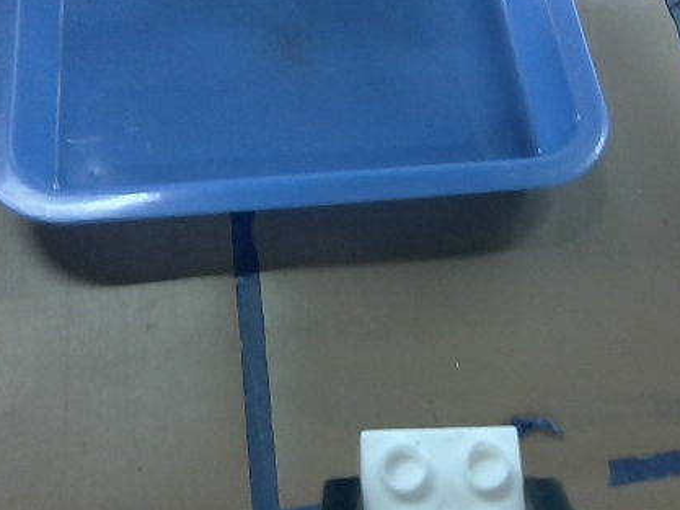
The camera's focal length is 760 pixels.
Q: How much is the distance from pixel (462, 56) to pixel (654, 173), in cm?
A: That's roughly 11.0 centimetres.
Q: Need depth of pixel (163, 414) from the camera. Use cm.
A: 29.7 centimetres.
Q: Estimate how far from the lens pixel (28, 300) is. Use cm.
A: It's about 31.3 centimetres away.
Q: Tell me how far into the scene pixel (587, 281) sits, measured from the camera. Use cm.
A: Estimated at 32.8 centimetres.
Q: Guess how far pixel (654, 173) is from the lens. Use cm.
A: It's 35.3 centimetres away.
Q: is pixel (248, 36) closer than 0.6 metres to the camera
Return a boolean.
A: true
